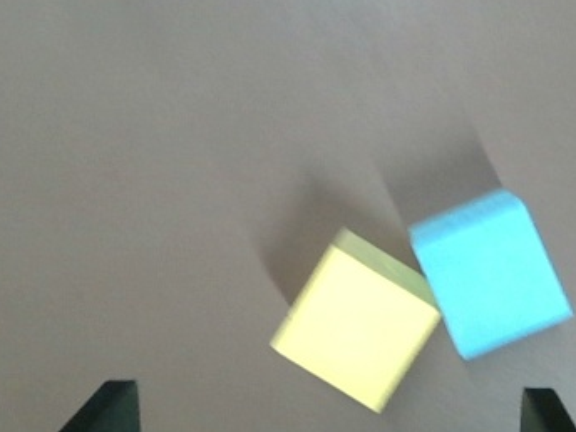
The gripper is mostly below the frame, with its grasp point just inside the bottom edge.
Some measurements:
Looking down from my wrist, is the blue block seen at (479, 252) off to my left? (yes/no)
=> No.
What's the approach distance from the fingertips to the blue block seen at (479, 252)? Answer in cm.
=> 15.1cm ahead.
